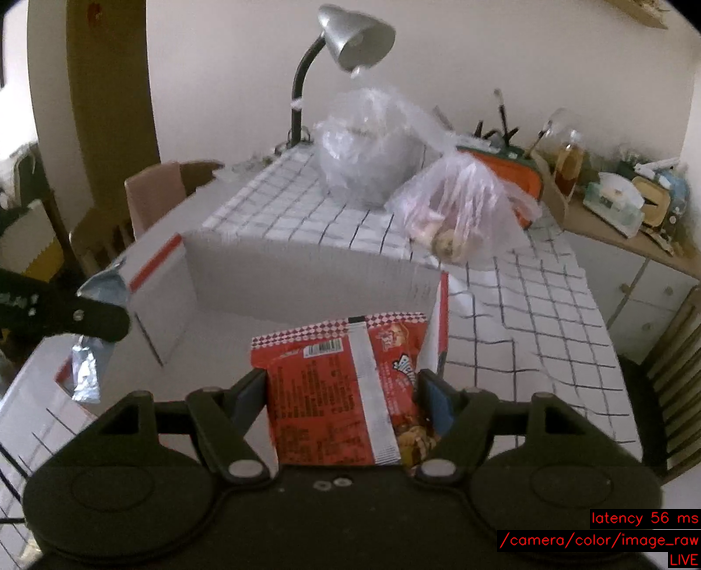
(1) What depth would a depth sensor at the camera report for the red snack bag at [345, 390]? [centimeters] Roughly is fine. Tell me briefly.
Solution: 12 cm or so.
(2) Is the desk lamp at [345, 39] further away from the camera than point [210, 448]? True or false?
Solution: True
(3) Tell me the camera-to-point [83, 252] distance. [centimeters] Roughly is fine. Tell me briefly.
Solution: The depth is 56 cm.
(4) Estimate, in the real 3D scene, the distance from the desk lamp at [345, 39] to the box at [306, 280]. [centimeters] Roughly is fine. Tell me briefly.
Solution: About 48 cm, straight-line.
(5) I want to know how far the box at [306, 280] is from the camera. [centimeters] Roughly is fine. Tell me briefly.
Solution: Looks like 32 cm.
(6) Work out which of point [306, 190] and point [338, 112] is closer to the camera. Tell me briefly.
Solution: That's point [338, 112].
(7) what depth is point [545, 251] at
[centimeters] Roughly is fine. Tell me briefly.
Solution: 51 cm.
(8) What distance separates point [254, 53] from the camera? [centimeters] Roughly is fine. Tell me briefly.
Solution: Approximately 75 cm.
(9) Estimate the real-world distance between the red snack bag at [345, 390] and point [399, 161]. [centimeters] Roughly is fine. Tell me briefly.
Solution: About 50 cm.
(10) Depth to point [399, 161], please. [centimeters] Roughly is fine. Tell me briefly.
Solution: 53 cm, roughly.
